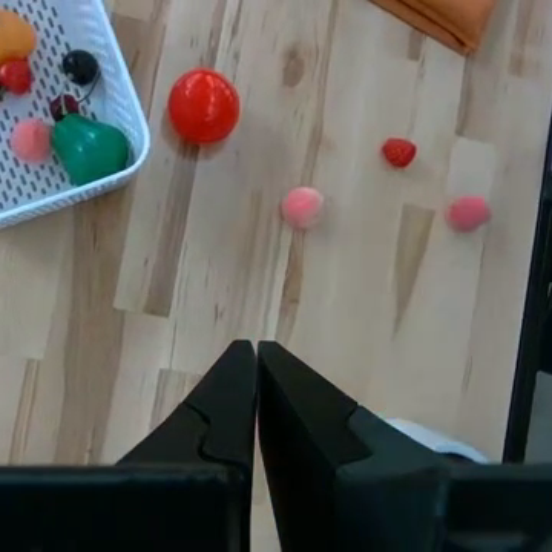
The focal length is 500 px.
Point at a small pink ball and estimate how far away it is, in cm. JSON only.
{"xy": [304, 200], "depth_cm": 38.9}
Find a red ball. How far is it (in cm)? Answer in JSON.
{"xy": [203, 105], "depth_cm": 36.3}
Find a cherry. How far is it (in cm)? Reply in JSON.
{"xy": [16, 75], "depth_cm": 35.7}
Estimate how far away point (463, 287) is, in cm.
43.8
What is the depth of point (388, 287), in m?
0.425
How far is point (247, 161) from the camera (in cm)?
40.5
